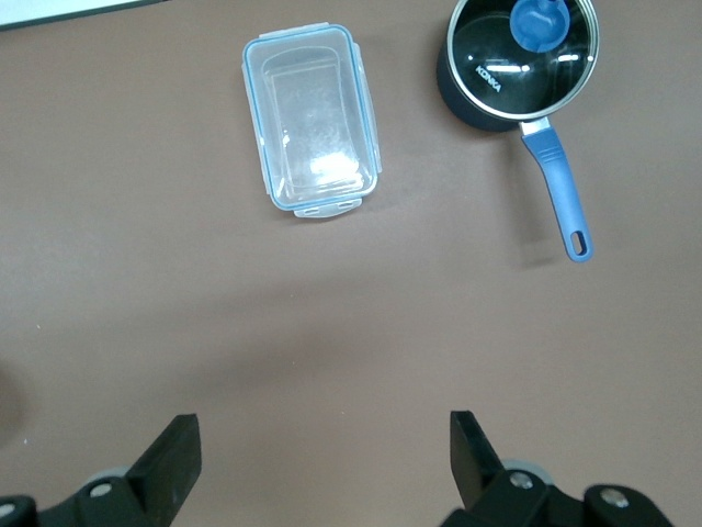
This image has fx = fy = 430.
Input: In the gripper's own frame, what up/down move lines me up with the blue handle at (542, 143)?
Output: up by 16.3 centimeters
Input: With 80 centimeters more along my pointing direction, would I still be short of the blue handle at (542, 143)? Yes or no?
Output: no
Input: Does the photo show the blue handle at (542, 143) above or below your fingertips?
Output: above
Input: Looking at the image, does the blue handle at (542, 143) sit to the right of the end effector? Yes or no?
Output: yes
